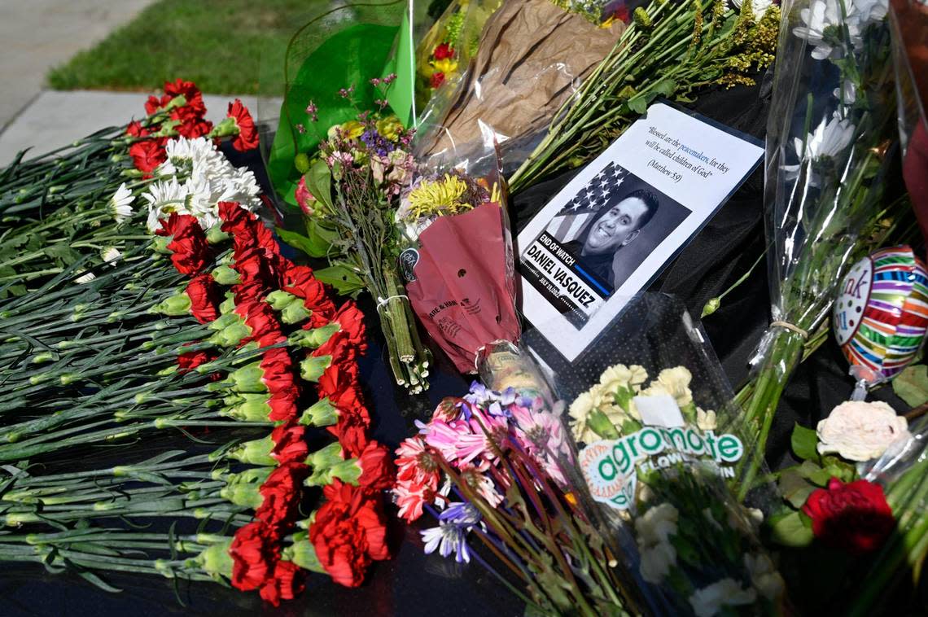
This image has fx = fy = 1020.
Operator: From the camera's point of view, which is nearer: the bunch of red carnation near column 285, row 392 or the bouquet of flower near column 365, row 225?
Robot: The bunch of red carnation.
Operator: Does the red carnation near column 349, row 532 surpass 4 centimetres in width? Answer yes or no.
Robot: Yes.
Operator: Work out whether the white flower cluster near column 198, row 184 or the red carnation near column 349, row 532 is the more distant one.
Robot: The white flower cluster.
